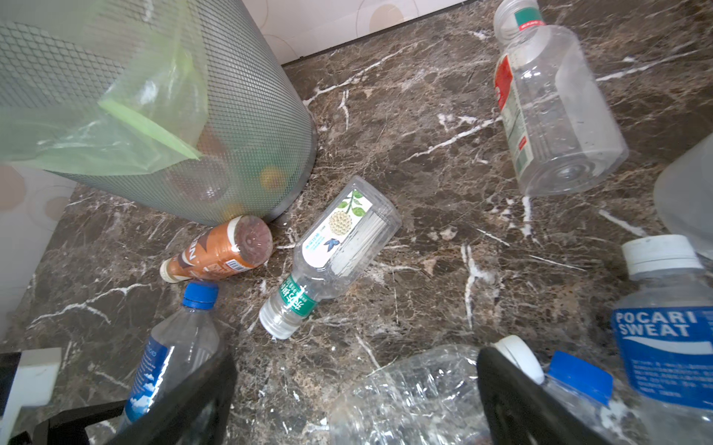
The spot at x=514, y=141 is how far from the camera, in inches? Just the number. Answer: 8.9
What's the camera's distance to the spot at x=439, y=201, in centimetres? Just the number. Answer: 26.6
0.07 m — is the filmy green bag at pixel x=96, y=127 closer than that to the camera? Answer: no
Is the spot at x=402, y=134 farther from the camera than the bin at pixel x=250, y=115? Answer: yes
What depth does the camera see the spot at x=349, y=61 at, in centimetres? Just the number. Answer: 39.2
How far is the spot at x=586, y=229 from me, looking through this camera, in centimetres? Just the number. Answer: 21.3
